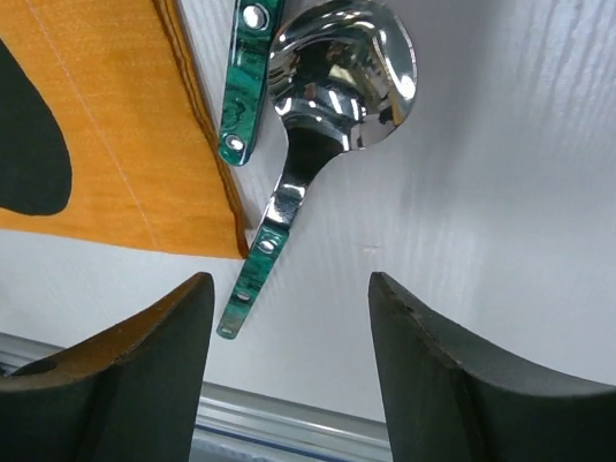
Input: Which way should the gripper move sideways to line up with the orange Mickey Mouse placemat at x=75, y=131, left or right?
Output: left
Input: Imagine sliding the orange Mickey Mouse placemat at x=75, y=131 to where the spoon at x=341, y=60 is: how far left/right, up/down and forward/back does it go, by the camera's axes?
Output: 10.0cm to the right, 0.9cm up, 5.6cm back
